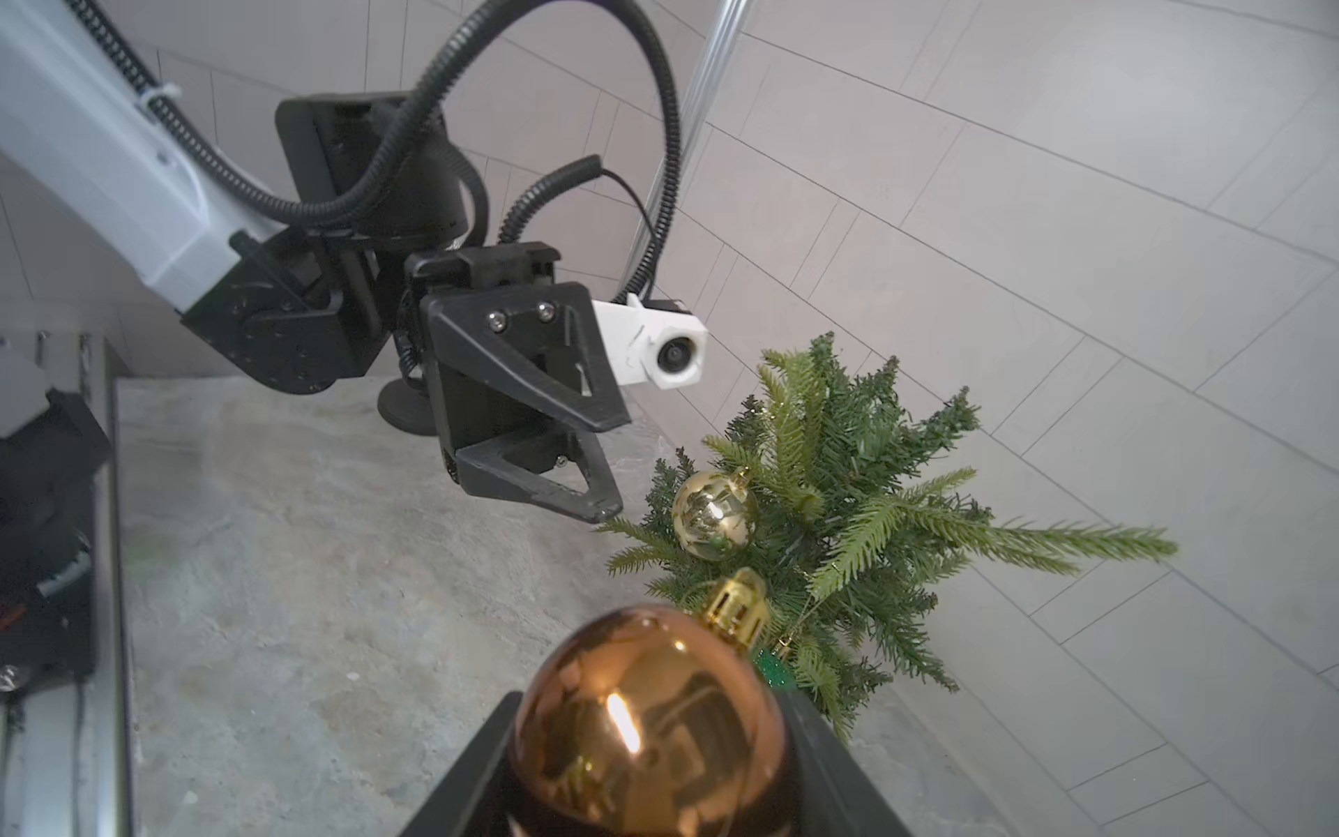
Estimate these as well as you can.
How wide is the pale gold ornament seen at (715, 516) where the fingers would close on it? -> It measures about 4.9 centimetres.
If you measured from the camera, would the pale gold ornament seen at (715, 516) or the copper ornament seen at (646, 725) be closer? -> The copper ornament is nearer.
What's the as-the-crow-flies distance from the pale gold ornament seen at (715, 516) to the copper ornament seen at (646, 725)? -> That's roughly 22.9 centimetres.
